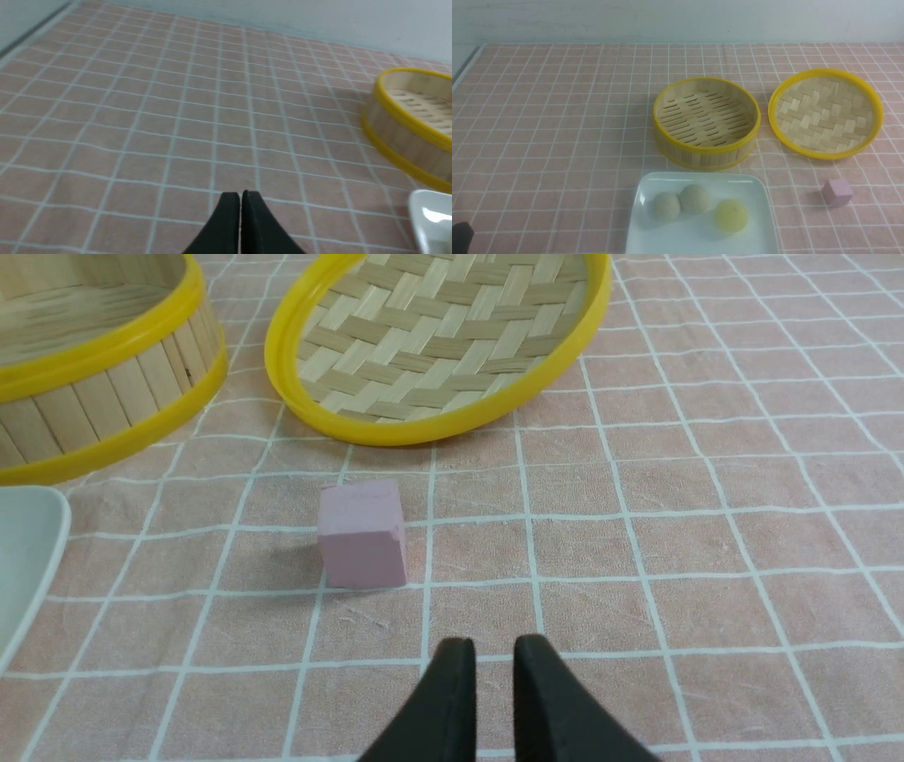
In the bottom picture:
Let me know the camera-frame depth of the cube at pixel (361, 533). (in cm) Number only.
24.7

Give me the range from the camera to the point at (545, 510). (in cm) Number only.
29.9

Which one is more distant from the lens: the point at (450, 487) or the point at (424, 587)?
point at (450, 487)

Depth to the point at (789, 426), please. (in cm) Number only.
33.2

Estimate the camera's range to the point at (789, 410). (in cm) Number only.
34.2

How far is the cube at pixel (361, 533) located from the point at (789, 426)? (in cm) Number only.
23.2

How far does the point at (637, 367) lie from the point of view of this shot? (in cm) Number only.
37.9

